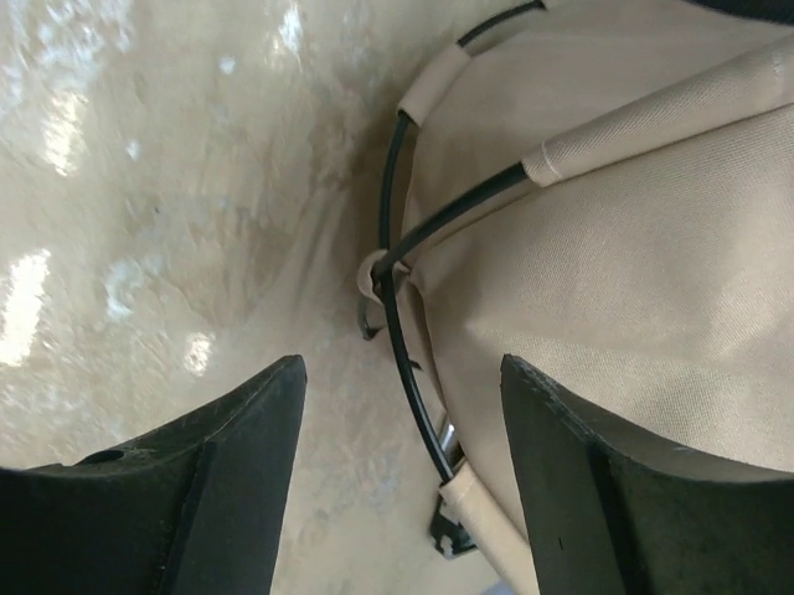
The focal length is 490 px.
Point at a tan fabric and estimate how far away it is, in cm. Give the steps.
Pixel: (498, 538)
Endpoints: (478, 545), (510, 521)
Size in pixels = √((510 − 478)² + (545 − 521)²) = 40 px
Actual size ≈ 1.7 cm
Distance = focal length × actual size ÷ size in pixels = 490 × 1.7 ÷ 40 = 20.8 cm
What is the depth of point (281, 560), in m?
0.404
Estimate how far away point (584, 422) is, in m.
0.090
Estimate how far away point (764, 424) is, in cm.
17.7
